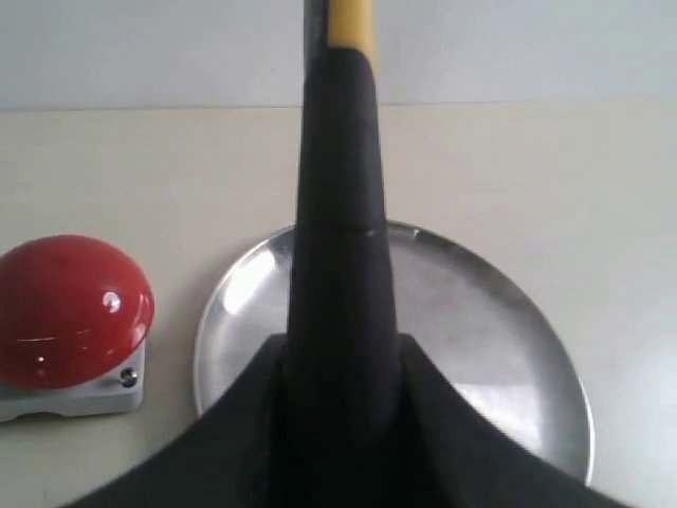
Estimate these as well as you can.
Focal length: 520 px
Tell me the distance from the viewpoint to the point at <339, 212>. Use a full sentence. The z-distance from the camera to the point at <339, 212> is 3.7 in.
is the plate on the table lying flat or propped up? lying flat
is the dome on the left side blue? no, it's red
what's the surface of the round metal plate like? it's smooth and shiny, with bright patches of reflected light.
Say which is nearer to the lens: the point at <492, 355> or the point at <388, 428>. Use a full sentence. In this photo, of the point at <492, 355> and the point at <388, 428>, the one closer to the camera is the point at <388, 428>.
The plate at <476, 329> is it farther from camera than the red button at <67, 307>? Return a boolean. true
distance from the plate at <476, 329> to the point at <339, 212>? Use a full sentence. The segment joining the plate at <476, 329> and the point at <339, 212> has a length of 13.1 in.
